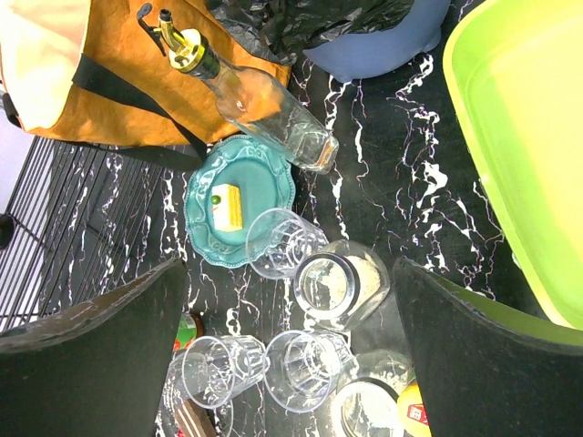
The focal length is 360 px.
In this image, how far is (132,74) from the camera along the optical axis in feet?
1.38

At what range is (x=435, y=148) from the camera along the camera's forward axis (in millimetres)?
435

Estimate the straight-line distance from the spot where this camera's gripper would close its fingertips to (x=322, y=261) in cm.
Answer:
22.2

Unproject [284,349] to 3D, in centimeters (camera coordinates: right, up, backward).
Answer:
(-1.2, -14.9, -42.0)

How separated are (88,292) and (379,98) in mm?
650

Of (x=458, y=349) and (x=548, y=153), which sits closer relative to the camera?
(x=458, y=349)

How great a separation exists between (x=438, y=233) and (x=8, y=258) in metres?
0.92

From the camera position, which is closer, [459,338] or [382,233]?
[459,338]

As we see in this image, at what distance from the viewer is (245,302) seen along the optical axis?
1.735 ft

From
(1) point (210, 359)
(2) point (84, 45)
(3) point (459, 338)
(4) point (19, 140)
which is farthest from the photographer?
(4) point (19, 140)

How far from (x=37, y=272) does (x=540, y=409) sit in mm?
976

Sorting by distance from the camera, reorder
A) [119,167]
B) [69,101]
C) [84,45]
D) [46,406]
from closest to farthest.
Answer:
[46,406] < [84,45] < [69,101] < [119,167]

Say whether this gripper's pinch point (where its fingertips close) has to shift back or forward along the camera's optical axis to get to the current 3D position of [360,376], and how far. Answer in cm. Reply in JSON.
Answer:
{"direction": "forward", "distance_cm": 20.8}

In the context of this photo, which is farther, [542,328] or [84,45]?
[84,45]

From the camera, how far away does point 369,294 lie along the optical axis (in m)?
0.37

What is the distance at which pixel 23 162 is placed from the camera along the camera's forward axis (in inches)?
32.93

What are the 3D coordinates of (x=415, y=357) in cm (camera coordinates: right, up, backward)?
(4.2, -4.7, -12.4)

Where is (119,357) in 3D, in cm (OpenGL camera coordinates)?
(-4.5, -3.5, -9.1)

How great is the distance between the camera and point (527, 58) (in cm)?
39.6

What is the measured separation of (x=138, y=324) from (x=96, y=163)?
78.3 cm

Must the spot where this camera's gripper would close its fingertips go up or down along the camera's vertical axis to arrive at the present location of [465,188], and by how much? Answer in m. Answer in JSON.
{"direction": "up", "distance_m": 0.058}

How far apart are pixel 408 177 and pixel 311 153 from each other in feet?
0.41

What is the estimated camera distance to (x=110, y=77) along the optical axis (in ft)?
1.26

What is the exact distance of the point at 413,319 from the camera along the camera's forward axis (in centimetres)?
12.5

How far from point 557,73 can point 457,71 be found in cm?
11.1

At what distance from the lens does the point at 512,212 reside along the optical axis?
0.35 m

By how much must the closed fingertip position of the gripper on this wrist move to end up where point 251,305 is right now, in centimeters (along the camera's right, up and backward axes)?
(-6.2, -10.2, -37.4)
